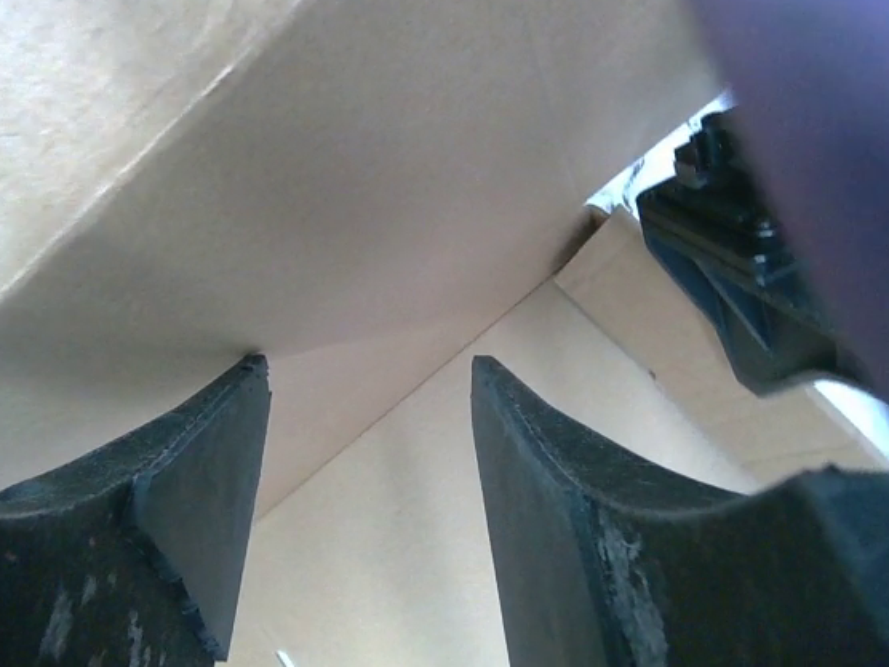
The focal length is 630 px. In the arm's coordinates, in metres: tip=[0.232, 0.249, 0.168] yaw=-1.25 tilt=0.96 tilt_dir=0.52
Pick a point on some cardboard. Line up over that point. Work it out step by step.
Cardboard: pixel (782, 434)
Where the gripper would land: (475, 348)
Offset right in the picture ≈ 0.118 m
Offset up in the picture ≈ -0.031 m
Picture right, in the arm's axes = (cos(yaw), sin(yaw)) = (cos(-1.25), sin(-1.25)) = (0.315, -0.949)
Picture up, in the arm's axes = (-sin(yaw), cos(yaw)) = (0.949, 0.315)
Move = offset right · picture right + offset up · picture up = 0.118 · (0.315, -0.949) + (-0.031) · (0.949, 0.315) = (0.008, -0.122) m
New position = tip + move = (0.232, 0.249) + (0.008, -0.122) = (0.240, 0.127) m
Distance to move = √(0.008² + (-0.122)²) = 0.122 m
Lined up before moving (within 0.02 m)? 0.122 ≥ 0.02, so no
